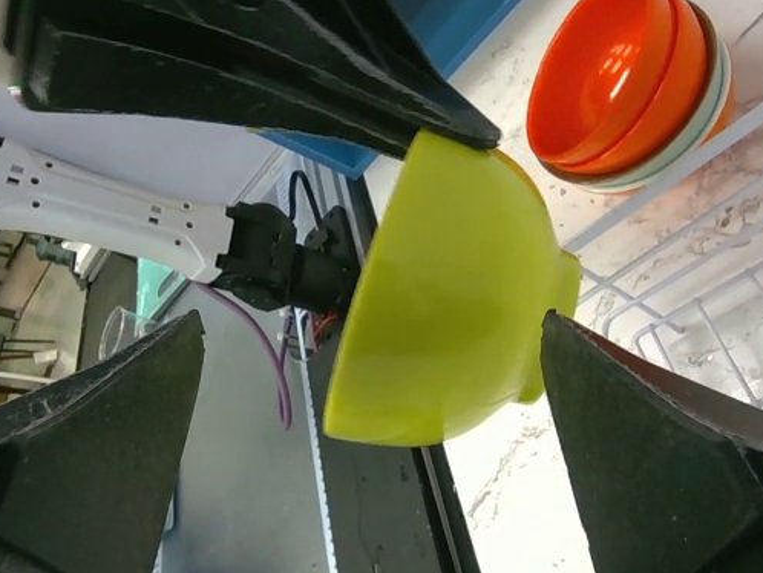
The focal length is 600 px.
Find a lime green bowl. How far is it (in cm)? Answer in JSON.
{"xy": [465, 275], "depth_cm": 15.6}
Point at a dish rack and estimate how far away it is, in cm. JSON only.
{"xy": [746, 301], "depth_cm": 33.1}
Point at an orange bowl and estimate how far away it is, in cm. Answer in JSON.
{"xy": [604, 63], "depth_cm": 37.2}
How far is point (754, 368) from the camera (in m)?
0.32
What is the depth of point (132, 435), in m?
0.10
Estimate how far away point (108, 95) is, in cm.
15.8
